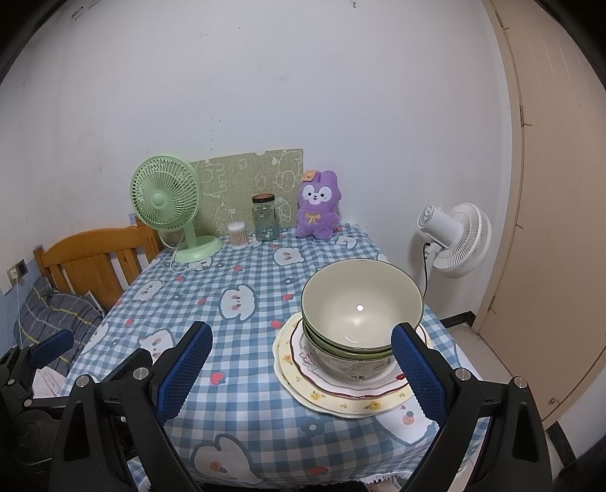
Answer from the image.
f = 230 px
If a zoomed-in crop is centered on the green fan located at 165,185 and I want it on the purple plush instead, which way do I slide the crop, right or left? right
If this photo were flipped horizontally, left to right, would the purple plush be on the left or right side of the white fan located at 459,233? right
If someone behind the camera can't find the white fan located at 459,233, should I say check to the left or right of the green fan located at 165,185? right
